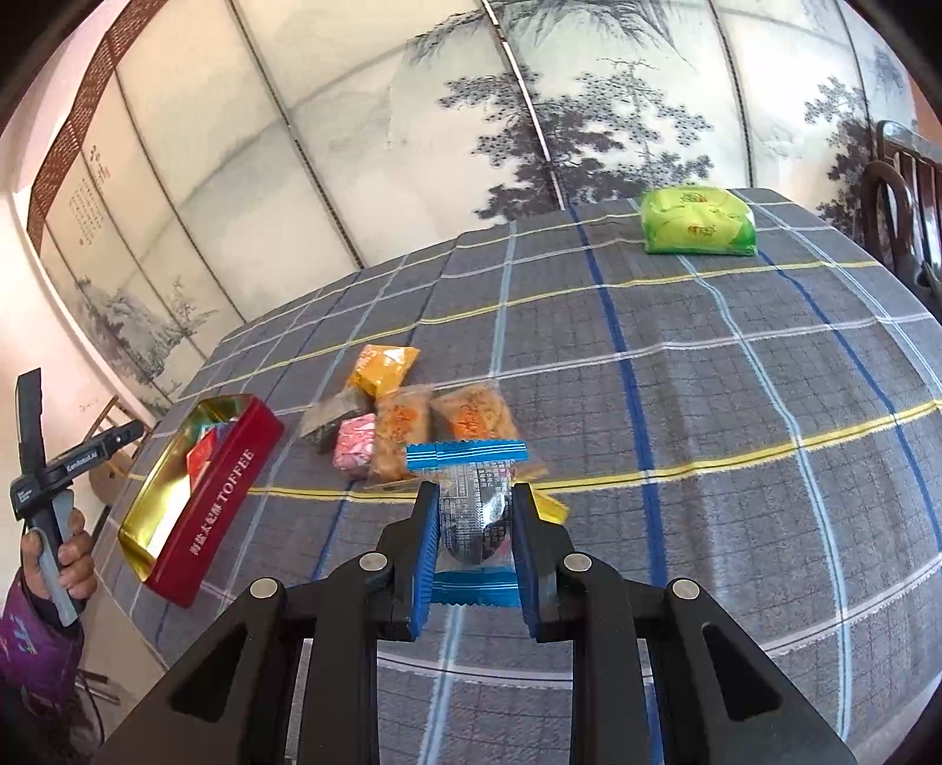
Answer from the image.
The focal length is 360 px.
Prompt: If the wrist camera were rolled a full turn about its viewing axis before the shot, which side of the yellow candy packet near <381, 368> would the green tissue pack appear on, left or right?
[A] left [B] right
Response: [B]

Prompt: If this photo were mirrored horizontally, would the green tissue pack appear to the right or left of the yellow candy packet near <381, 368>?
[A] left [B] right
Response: [A]

